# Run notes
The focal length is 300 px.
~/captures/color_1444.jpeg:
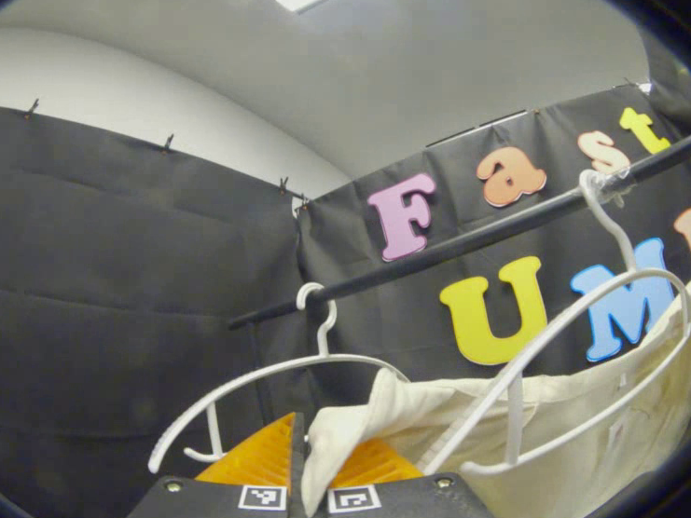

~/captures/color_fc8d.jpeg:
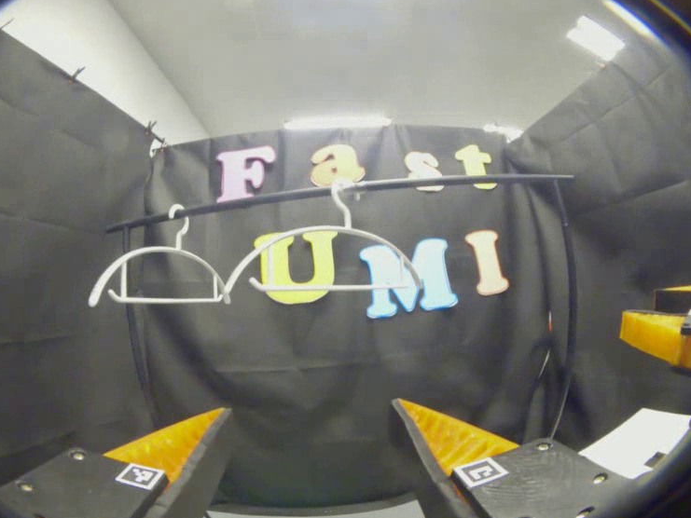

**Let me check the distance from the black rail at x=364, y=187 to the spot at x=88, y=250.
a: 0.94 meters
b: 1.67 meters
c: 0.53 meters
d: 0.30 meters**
a

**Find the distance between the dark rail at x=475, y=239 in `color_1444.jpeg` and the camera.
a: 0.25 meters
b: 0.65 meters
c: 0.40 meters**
a

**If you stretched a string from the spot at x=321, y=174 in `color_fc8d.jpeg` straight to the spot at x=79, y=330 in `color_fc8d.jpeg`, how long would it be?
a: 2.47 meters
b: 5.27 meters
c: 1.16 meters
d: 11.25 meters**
c

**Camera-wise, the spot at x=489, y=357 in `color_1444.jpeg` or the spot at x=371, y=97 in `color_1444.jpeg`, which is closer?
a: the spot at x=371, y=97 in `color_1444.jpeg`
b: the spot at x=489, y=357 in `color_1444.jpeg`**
b

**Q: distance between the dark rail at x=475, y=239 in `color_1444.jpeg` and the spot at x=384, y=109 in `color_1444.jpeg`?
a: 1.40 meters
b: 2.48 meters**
b

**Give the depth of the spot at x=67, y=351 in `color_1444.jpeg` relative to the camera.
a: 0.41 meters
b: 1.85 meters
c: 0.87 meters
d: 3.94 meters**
a

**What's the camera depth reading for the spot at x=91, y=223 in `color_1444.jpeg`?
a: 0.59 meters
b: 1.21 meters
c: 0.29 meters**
a

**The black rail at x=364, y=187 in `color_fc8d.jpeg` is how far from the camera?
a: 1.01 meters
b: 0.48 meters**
b

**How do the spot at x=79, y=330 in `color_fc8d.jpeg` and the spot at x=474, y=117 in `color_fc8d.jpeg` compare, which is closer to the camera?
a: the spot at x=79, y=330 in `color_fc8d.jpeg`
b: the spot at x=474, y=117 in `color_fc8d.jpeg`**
a

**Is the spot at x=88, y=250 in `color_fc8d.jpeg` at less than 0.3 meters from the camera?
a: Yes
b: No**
b

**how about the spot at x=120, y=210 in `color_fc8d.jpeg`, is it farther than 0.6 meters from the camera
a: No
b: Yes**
b

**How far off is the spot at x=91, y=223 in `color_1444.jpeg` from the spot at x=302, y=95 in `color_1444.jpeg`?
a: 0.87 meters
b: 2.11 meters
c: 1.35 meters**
b

